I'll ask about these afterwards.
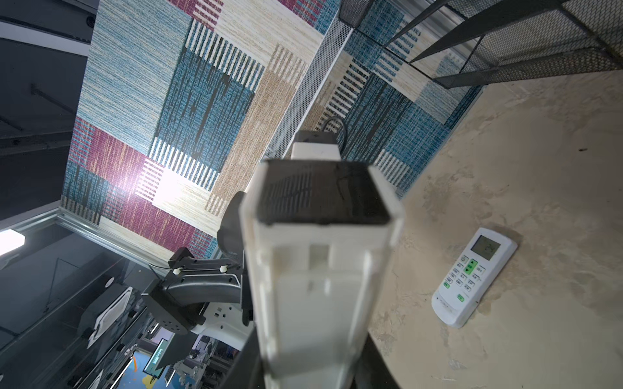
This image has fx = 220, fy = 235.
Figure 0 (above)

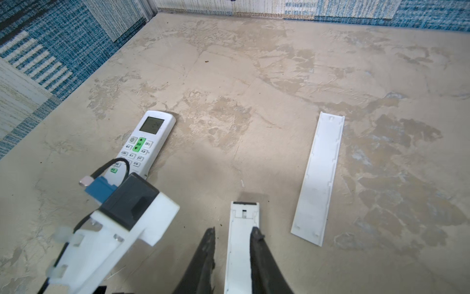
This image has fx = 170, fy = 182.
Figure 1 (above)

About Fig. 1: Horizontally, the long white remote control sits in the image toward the left.
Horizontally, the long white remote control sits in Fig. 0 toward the right.
